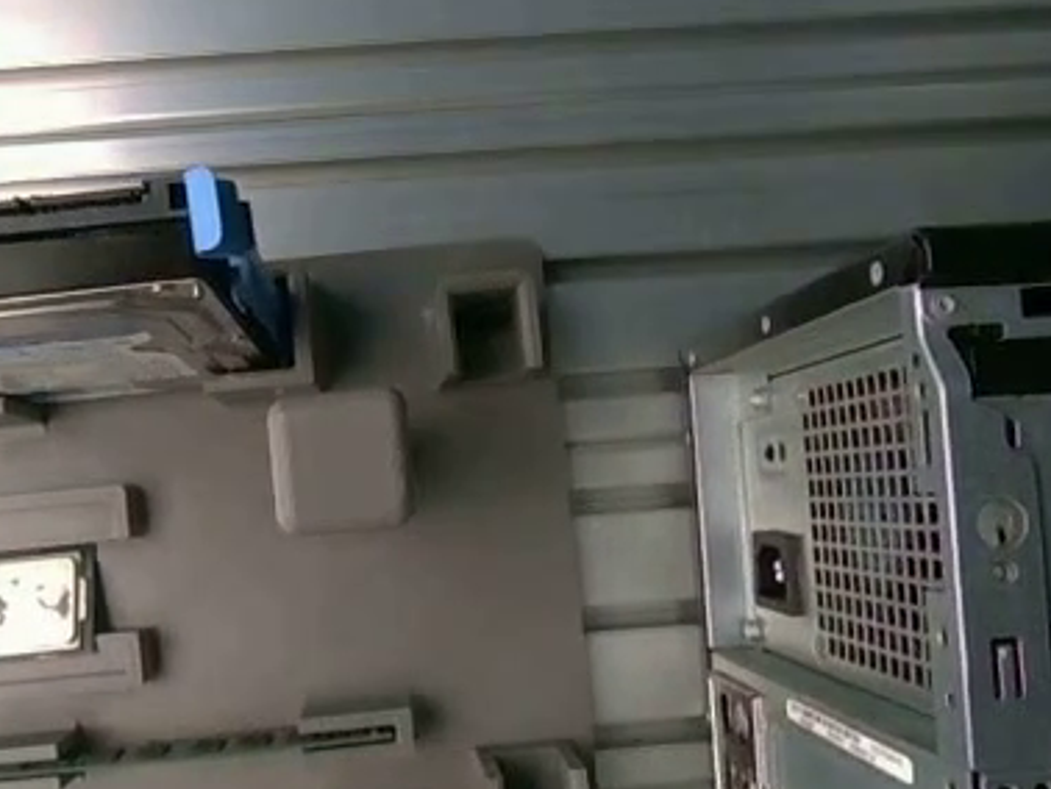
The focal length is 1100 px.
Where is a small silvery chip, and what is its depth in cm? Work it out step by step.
Position in the image: (34, 595)
Edges: (33, 557), (33, 654)
Apparent span = 654 - 557 = 97 px
Real span ≈ 3.1 cm
Distance = focal length × real span / apparent span = 1100 × 3.1 / 97 = 35.2 cm
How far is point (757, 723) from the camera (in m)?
0.315
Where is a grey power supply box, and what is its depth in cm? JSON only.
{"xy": [999, 457], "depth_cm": 20.4}
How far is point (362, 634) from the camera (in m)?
0.366
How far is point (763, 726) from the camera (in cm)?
31.4
